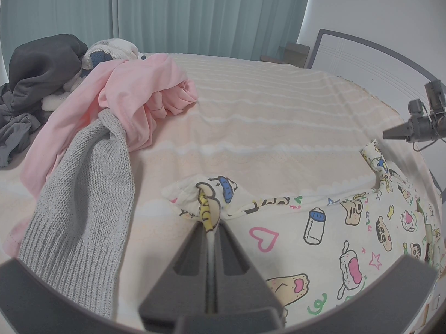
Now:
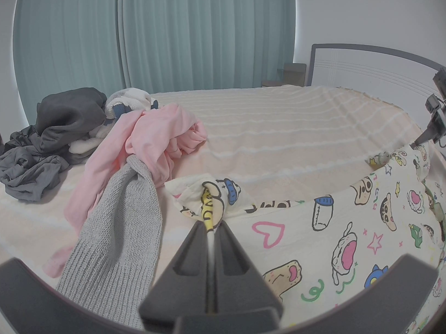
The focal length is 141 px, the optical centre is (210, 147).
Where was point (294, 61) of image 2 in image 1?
[298, 42]
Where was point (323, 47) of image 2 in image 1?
[331, 34]
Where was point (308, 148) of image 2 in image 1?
[306, 127]
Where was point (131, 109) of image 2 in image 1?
[112, 58]
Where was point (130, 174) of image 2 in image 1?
[100, 132]
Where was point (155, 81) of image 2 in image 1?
[147, 40]
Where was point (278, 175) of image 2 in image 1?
[275, 149]
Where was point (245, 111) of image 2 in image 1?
[242, 80]
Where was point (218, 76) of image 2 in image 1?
[216, 45]
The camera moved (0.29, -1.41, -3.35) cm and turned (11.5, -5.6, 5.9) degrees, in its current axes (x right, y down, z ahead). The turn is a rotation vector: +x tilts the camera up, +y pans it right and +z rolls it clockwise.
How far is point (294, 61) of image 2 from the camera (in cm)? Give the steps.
Same point in image 1: (298, 42)
Lens distortion: too large to triangulate
Depth by eye ≈ 126.6 cm
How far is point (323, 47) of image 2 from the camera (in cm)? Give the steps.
Same point in image 1: (331, 34)
Lens distortion: too large to triangulate
Depth by eye ≈ 85.5 cm
